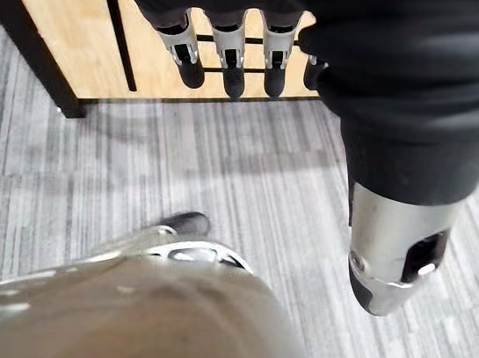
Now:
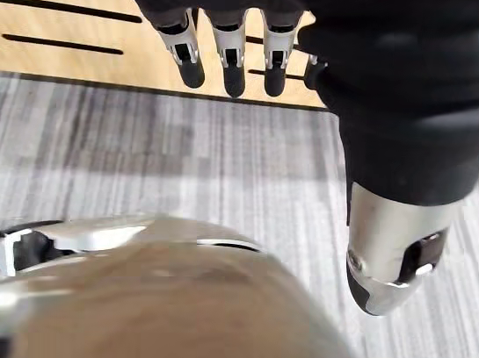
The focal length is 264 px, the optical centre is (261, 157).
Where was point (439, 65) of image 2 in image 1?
on the gripper
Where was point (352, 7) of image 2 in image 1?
on the gripper
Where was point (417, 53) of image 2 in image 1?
on the gripper
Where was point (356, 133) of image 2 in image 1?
on the gripper
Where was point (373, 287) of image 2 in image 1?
on the gripper
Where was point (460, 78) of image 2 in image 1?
on the gripper
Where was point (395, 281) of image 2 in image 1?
on the gripper
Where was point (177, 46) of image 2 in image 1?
on the gripper
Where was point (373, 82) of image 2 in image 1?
on the gripper
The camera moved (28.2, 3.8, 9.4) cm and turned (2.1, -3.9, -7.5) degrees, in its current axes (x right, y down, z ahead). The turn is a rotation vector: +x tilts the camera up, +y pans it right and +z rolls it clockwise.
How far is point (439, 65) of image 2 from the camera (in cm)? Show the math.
In image 1: it moves with the camera, so can't triangulate
Depth by eye ≈ 4.3 cm
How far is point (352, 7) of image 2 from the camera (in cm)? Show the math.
In image 1: it moves with the camera, so can't triangulate
Depth by eye ≈ 4.8 cm
